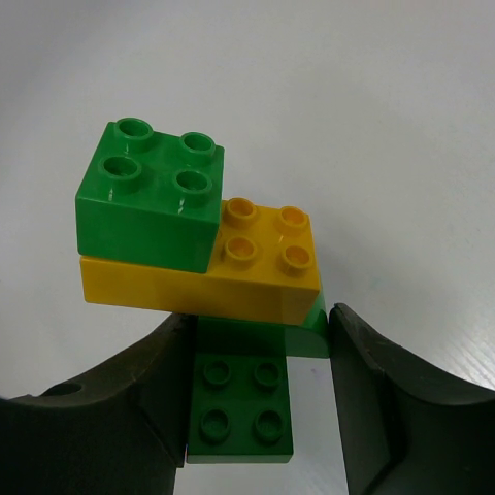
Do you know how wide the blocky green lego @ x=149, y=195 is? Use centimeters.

~3.2 centimeters

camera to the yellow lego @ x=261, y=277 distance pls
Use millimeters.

~113 millimeters

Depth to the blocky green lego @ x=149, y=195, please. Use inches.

~3.7 inches

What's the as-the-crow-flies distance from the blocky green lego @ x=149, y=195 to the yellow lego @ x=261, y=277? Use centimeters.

~3.8 centimeters

